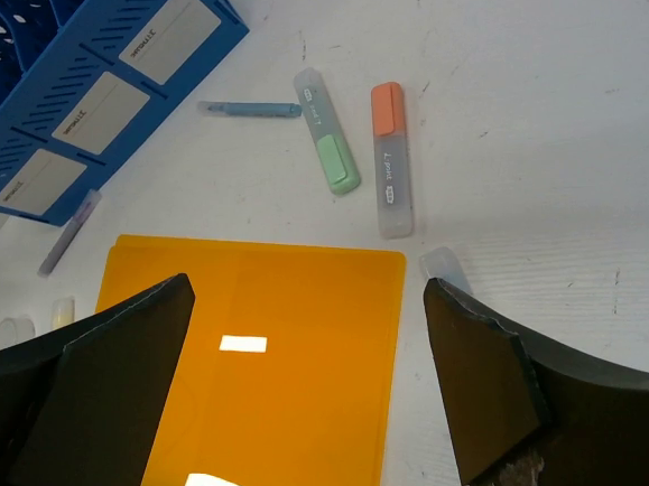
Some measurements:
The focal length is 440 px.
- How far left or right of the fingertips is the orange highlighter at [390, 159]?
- That's 5.1 cm right.
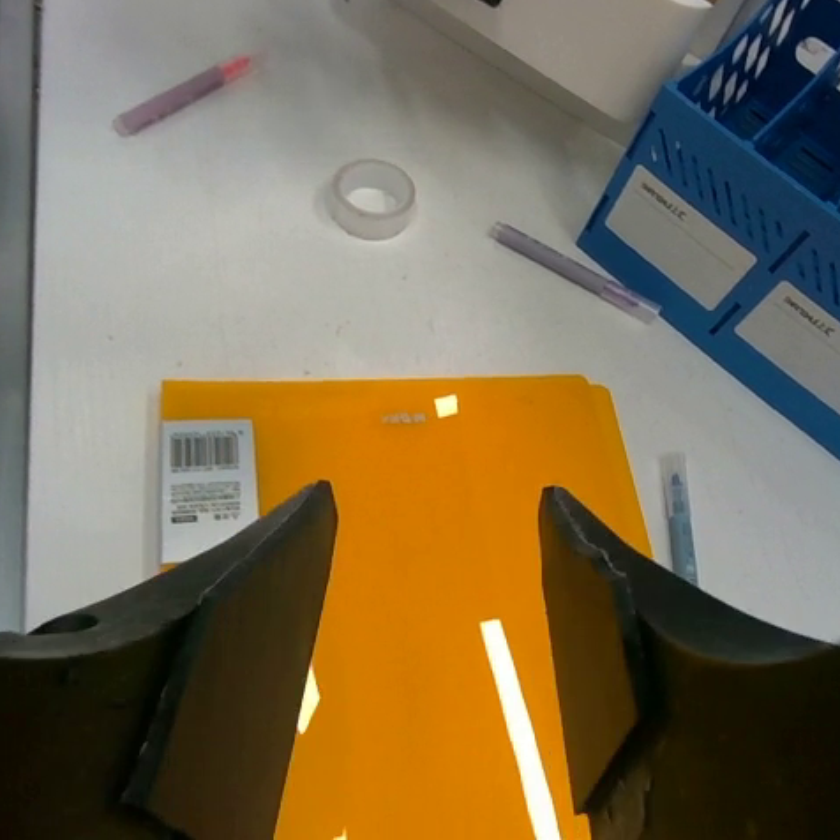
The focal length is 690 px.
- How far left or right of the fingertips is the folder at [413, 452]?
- That's 2.1 cm left.
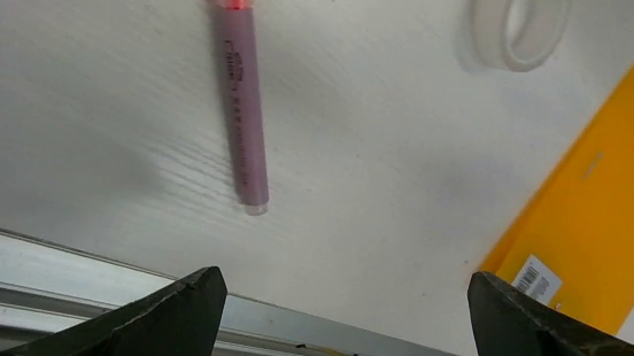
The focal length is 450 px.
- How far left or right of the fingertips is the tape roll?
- That's 8.9 cm right.
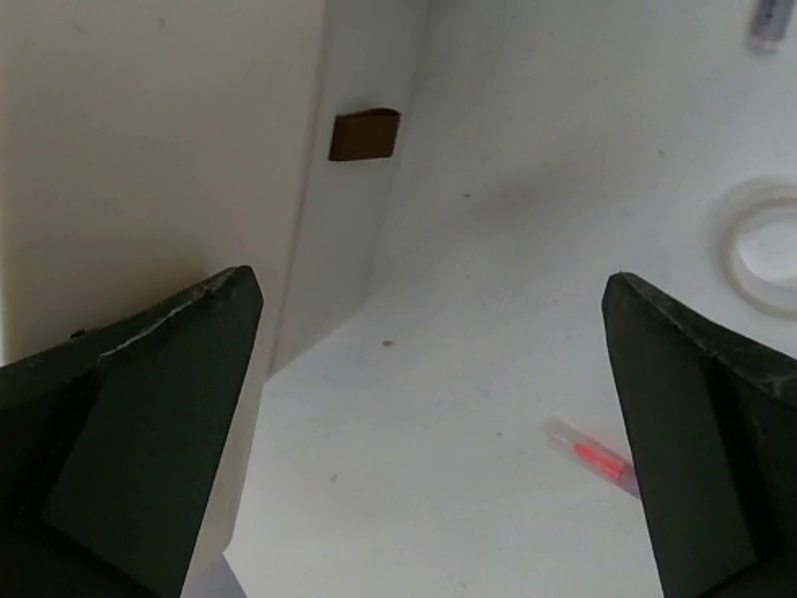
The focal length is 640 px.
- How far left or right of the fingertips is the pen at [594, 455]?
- That's 7.8 cm right.
